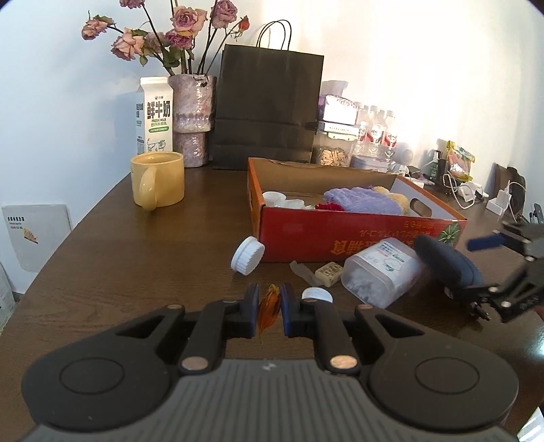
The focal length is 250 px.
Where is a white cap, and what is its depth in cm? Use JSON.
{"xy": [248, 255], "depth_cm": 25.0}
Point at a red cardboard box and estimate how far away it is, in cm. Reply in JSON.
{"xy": [301, 235], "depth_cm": 27.9}
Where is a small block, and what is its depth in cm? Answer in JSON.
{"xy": [329, 273], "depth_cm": 26.9}
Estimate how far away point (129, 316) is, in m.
0.198
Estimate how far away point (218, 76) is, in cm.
60.1
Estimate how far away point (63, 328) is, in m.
0.162
